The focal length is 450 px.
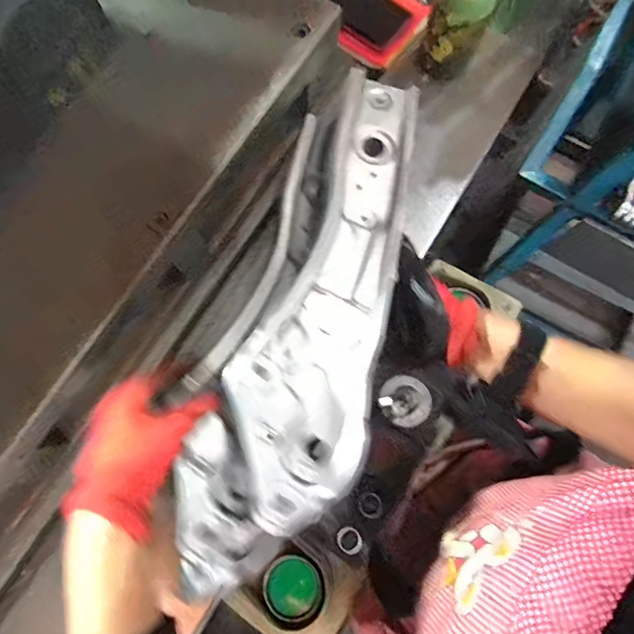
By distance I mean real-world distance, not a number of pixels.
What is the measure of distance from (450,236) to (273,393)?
133.3cm

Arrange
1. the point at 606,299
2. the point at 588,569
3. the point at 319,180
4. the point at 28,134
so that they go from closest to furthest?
the point at 588,569 → the point at 28,134 → the point at 319,180 → the point at 606,299

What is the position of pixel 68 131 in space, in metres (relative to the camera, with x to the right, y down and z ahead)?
(-0.221, -0.165, 0.401)

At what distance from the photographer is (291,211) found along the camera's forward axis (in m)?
0.459

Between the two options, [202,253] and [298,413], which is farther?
[202,253]

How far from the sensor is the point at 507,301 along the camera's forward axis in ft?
2.172

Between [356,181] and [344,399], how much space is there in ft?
0.696

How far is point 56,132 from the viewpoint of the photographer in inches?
15.55

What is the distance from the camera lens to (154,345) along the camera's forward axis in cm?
47.9

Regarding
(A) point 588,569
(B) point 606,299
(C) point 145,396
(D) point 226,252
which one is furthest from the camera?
(B) point 606,299

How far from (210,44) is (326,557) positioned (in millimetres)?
612

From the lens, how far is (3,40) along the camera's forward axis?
34.6 centimetres

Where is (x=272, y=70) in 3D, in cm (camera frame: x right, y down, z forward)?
(-4.5, -24.9, 45.7)

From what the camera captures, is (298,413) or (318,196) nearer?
(298,413)

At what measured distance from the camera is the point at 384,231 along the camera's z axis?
1.385 feet

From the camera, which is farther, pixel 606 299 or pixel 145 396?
pixel 606 299

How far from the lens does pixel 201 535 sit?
13.72 inches

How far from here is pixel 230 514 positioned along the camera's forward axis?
0.362 metres

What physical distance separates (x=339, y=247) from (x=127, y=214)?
215mm

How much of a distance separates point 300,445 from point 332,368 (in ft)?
0.223

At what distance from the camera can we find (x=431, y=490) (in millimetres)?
526

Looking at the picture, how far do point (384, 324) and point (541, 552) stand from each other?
20.4 cm

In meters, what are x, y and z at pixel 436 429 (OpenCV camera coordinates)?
(0.160, 0.151, 0.609)
